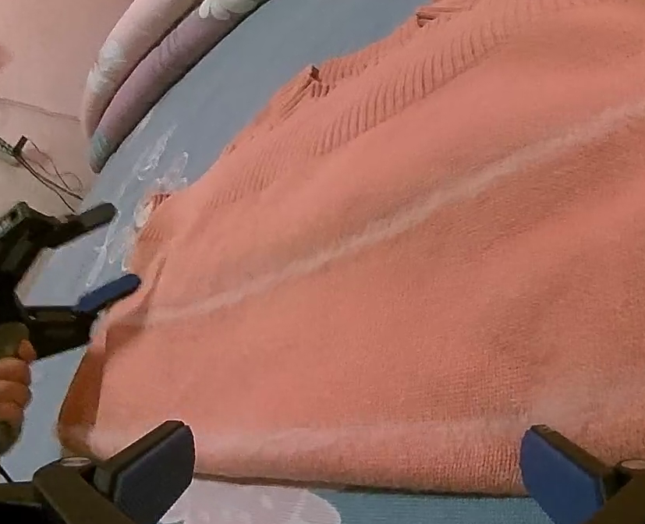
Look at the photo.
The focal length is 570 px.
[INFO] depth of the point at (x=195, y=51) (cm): 107.0
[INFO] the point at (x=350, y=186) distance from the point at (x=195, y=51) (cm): 92.6
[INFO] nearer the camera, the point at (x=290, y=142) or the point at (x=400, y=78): point at (x=400, y=78)
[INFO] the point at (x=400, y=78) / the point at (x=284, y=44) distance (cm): 37.1
